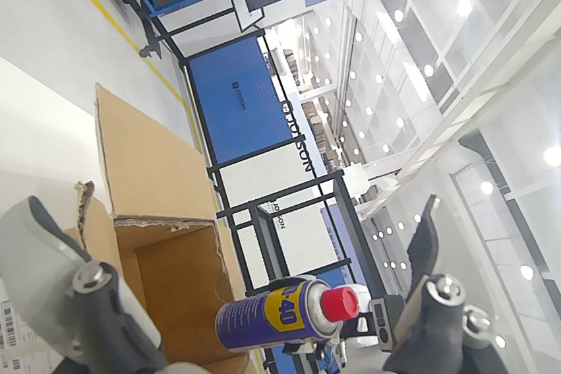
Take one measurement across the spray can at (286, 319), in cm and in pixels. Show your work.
Actual size: about 5.9 cm
Edge pixels: (283, 286), (289, 341)
Apparent size = sqrt((289 - 283)^2 + (341 - 286)^2) = 55 px
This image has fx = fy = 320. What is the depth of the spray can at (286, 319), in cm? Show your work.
Depth = focal length * actual size / apparent size = 320 * 5.9 / 55 = 34.3 cm
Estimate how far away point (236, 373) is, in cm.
44.3
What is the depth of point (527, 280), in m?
4.808
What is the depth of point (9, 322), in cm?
23.9
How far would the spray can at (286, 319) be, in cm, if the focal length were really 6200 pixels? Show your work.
Depth = focal length * actual size / apparent size = 6200 * 5.9 / 55 = 665.1 cm
